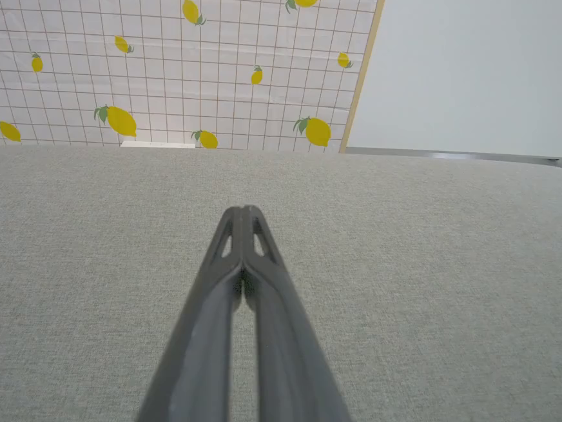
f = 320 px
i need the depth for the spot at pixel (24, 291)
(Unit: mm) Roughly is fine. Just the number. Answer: 205
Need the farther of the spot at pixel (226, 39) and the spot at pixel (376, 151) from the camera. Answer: spot at pixel (376, 151)
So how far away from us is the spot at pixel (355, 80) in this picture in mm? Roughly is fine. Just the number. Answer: 916
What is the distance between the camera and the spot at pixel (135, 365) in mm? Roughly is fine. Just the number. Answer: 184
